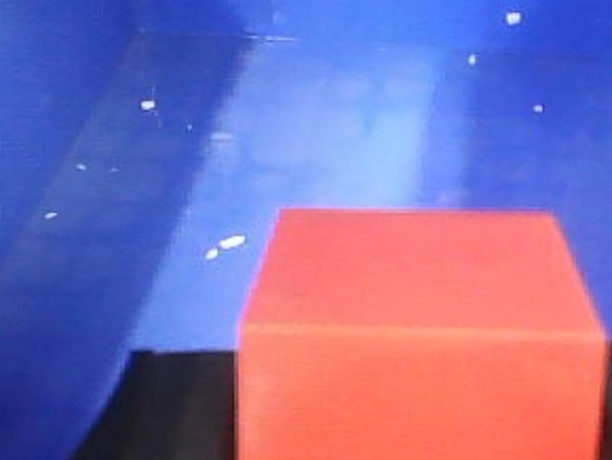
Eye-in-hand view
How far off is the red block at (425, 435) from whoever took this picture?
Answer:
Around 10.3 centimetres
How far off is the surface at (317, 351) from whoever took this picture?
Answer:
Around 10.2 centimetres
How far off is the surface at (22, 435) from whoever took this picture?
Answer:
Around 43.6 centimetres
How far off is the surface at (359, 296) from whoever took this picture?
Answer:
Around 10.7 centimetres
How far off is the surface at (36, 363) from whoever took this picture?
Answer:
Around 46.1 centimetres
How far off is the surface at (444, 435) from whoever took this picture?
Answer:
Around 10.3 centimetres
